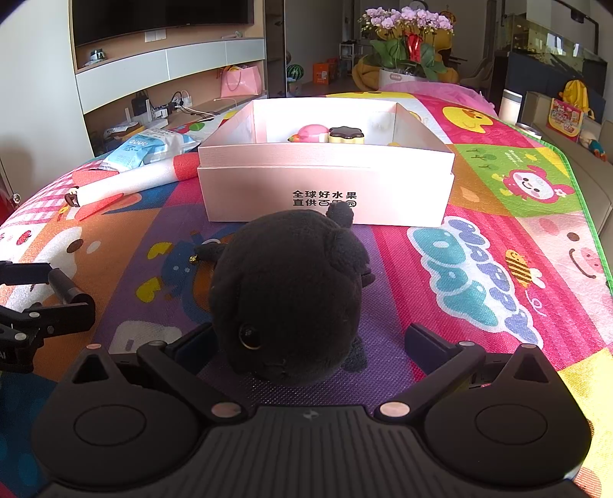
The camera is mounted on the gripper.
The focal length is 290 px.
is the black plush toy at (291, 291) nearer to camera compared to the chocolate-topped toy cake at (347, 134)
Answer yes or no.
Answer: yes
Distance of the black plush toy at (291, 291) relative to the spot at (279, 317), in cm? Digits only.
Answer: 0.9
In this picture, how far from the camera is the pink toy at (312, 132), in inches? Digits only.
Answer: 11.8
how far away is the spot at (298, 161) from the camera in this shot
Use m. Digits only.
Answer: 0.194
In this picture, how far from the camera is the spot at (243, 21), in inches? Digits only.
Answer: 64.3
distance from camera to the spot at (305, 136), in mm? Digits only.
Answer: 300
